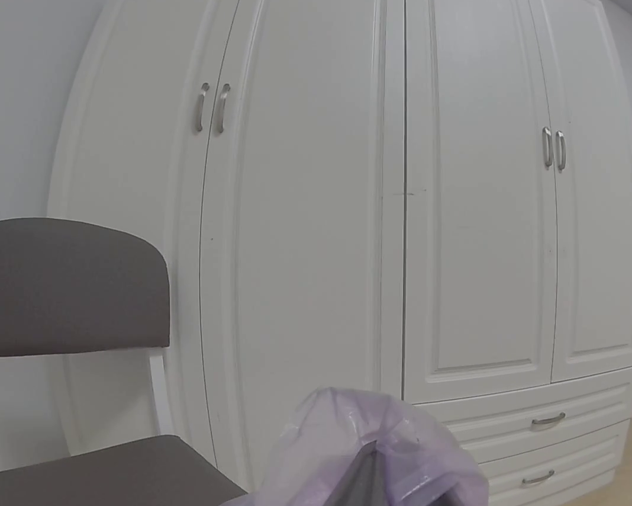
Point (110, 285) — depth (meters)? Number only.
0.484
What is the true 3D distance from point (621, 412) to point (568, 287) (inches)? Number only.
19.5
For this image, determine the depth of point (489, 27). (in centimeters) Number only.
63.3
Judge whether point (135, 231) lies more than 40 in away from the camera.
no
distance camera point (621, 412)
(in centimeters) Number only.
54.7
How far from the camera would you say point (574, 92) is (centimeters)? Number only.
62.1
